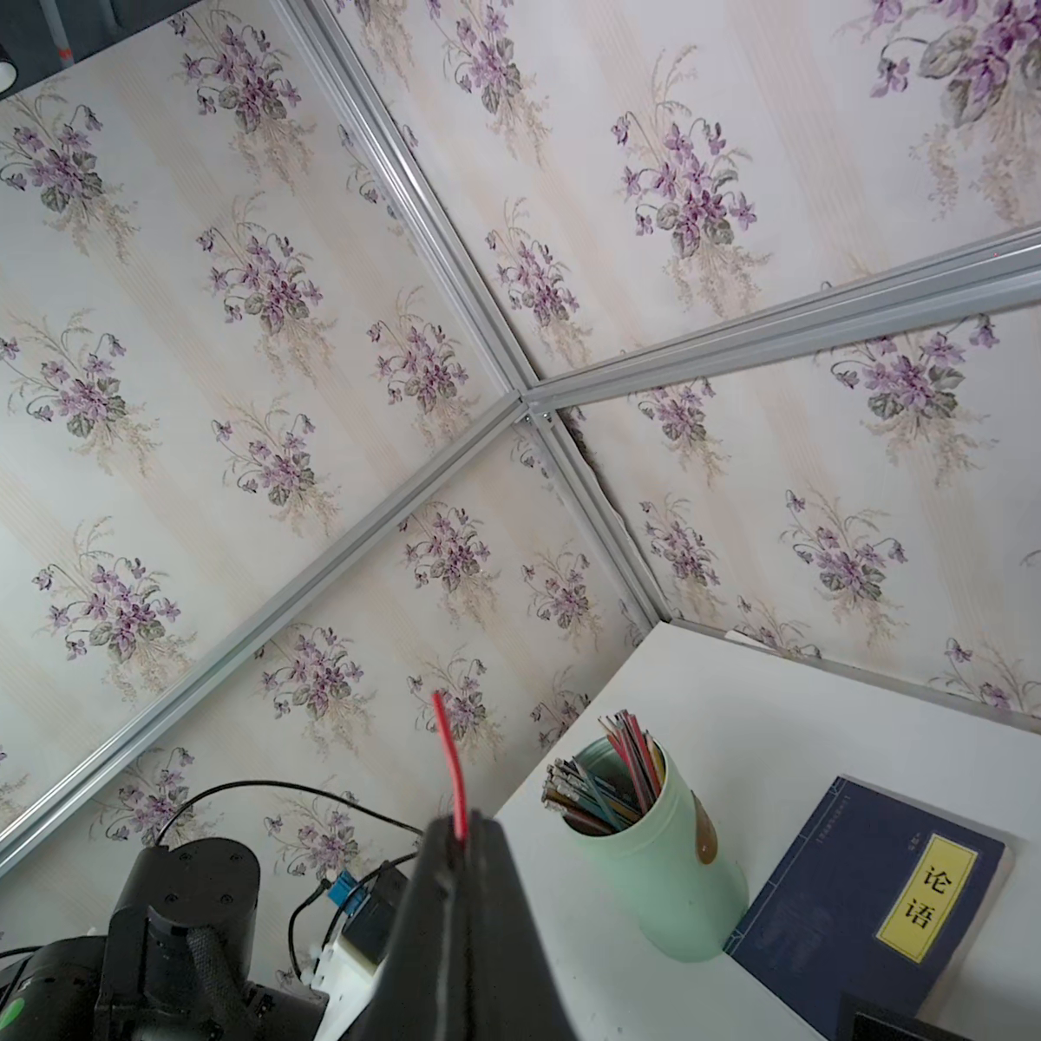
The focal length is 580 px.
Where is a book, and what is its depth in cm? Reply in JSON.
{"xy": [878, 891], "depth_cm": 45.8}
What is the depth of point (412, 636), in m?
0.782
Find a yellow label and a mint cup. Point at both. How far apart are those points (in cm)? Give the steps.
Yellow label: at (930, 894), depth ≈ 43.5 cm
Mint cup: at (682, 887), depth ≈ 47.7 cm
Offset in the image plane ≈ 17.0 cm
Depth offset = 47.7 - 43.5 = 4.2 cm
Distance = sqrt(offset in the image plane^2 + depth offset^2) = sqrt(17.0^2 + 4.2^2) = 17.5 cm
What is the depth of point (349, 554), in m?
0.714
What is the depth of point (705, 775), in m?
0.636
